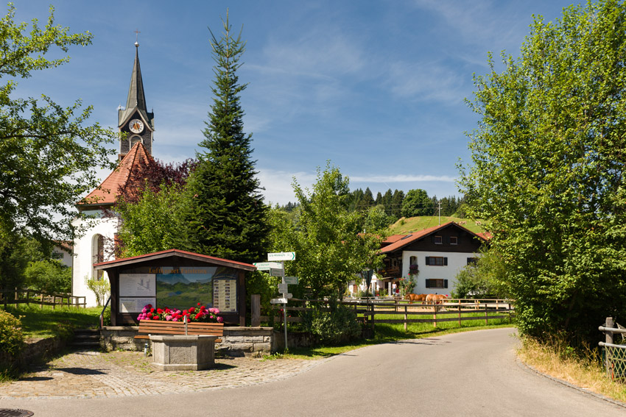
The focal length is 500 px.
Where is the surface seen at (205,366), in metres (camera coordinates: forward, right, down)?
(12.50, -2.71, 3.98)

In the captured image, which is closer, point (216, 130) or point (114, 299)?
point (114, 299)

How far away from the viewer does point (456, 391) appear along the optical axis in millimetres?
10023

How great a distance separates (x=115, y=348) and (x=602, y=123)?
51.8ft

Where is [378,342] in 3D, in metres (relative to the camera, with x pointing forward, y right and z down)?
(20.23, 2.68, 5.46)

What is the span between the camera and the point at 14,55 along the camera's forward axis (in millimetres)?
16688

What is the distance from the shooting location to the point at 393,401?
8.92m

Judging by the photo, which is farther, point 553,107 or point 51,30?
point 51,30

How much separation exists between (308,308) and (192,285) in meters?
4.31

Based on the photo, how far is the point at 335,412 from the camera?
8.12 metres

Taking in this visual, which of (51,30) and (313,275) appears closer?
(51,30)

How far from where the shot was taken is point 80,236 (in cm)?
1966

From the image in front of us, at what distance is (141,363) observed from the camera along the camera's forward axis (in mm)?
13086

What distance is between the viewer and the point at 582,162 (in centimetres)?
1391

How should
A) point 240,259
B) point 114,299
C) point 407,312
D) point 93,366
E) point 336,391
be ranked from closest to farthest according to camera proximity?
point 336,391, point 93,366, point 114,299, point 240,259, point 407,312

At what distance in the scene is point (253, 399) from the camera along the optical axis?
356 inches

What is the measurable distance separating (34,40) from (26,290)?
1145 centimetres

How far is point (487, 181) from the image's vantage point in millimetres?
16047

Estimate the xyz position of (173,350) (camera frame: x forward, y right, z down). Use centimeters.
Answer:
(1221, -343, 349)

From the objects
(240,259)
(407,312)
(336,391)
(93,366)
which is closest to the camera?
(336,391)

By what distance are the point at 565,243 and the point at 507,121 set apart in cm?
442

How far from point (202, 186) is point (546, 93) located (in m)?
12.9

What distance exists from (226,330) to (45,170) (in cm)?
845
